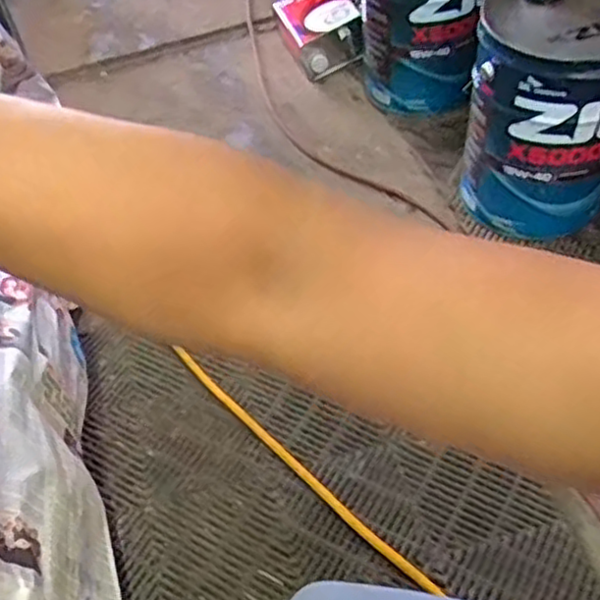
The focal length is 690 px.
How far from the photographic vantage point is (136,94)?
2038 mm

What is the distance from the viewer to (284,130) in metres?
1.706

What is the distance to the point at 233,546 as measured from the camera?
1.023 metres

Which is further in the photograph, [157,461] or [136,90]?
[136,90]

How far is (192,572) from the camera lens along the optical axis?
39.37 inches

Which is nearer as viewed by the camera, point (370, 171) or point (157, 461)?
point (157, 461)

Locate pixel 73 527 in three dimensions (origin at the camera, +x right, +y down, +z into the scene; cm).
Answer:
(-28.8, 28.9, 84.5)

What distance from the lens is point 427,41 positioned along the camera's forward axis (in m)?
1.554

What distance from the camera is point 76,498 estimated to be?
0.882m

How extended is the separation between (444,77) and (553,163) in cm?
44.0

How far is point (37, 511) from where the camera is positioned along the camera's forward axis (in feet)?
2.513

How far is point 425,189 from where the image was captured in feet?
5.078

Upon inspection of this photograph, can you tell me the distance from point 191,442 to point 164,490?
9.5 cm

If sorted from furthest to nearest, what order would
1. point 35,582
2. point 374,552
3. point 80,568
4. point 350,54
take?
1. point 350,54
2. point 374,552
3. point 80,568
4. point 35,582

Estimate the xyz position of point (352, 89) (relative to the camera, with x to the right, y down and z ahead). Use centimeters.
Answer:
(12.7, -52.0, 180.3)

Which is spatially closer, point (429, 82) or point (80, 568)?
point (80, 568)

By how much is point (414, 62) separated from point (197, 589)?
1206 millimetres

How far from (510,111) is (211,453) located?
2.534 feet

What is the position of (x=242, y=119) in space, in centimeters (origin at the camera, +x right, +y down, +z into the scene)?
(-15.1, -46.0, 183.1)

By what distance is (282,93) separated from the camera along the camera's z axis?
5.967 ft

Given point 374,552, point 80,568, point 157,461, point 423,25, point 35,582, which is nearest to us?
point 35,582

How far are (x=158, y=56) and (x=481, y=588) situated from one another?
5.785 ft

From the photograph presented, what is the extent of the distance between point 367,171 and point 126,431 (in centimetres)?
81.9
